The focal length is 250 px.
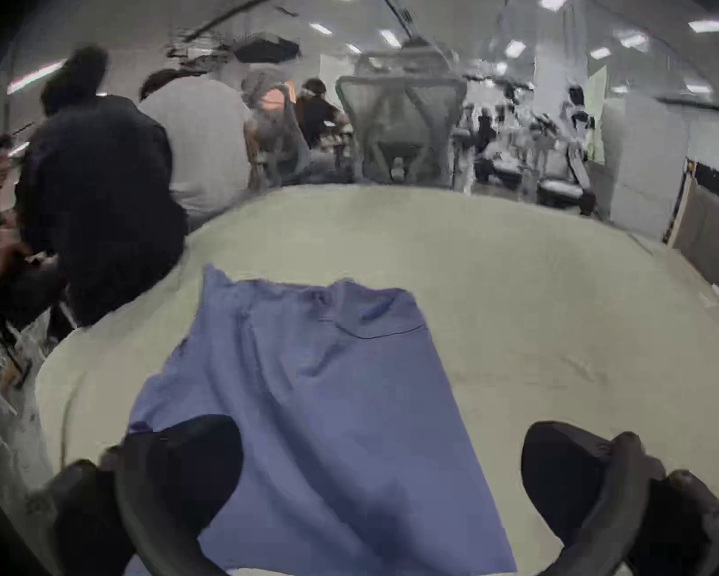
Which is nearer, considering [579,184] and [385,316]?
[385,316]

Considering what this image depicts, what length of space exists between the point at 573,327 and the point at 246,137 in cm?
127.9

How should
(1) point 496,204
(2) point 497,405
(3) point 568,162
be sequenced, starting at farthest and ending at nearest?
1. (3) point 568,162
2. (1) point 496,204
3. (2) point 497,405

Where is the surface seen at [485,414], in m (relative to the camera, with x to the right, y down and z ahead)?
(0.120, 0.122, 0.204)

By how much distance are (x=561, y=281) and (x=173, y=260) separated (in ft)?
2.778

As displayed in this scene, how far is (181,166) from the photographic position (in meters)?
0.716

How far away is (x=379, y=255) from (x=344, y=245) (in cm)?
8.7

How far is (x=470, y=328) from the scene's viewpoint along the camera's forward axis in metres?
0.302

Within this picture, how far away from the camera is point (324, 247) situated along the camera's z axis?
0.520 meters

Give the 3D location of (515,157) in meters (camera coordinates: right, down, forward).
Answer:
(2.229, -1.954, 2.956)

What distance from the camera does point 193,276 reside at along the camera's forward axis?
0.480m

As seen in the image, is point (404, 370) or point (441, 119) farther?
point (441, 119)

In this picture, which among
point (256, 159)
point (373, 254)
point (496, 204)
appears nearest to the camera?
point (373, 254)

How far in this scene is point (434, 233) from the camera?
549 mm

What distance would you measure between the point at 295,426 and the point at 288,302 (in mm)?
182

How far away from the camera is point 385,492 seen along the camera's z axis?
151 mm

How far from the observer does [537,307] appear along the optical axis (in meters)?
0.321

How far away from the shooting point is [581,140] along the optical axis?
164.3 centimetres

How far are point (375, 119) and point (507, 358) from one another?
0.995 meters

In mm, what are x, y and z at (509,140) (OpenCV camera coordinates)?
(2039, -2112, 2755)

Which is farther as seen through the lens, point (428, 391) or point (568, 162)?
point (568, 162)

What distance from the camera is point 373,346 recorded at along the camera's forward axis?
0.887 ft

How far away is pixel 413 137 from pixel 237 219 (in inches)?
29.46
